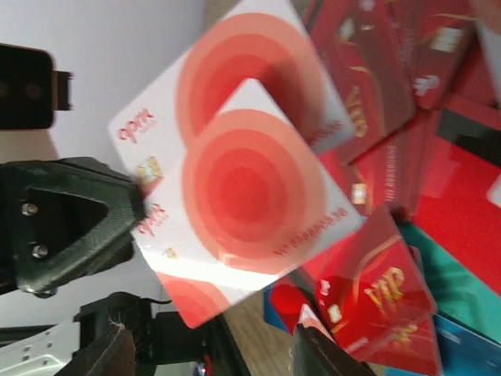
Is the red credit card at (447, 22) less than 8 centimetres from where the fingers end? Reply YES or NO.
Answer:
NO.
